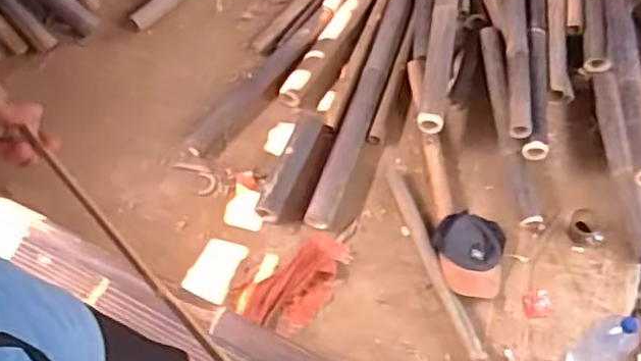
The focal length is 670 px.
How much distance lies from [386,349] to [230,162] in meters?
0.681

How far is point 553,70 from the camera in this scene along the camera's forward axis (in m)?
1.918

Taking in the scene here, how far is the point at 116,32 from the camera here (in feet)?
7.095

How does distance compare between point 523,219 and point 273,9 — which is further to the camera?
point 273,9

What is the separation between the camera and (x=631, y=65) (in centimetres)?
186.5

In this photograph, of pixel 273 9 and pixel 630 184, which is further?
pixel 273 9

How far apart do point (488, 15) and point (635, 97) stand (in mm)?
510

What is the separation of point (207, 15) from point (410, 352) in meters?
1.236

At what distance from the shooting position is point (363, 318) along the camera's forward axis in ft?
5.555

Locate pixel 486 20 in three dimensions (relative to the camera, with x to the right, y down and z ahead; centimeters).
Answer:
(51.5, -49.5, 206.1)

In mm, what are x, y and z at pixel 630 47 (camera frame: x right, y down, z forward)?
(886, -380, 1902)

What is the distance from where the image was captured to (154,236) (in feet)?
6.024

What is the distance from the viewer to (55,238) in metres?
1.444

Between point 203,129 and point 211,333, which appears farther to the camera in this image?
point 203,129

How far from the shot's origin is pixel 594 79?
1983mm

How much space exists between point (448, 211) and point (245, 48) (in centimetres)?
82.4

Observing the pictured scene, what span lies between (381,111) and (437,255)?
47.4cm

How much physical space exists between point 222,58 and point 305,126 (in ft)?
1.227

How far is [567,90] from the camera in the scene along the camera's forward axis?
193.9cm

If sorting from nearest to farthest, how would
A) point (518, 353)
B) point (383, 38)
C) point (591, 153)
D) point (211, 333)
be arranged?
point (211, 333) → point (518, 353) → point (591, 153) → point (383, 38)

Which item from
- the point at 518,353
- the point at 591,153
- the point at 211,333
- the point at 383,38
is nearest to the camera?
the point at 211,333

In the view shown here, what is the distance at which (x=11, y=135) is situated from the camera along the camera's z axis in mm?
552

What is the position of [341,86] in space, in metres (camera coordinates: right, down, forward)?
(0.065, -0.285, 2.011)
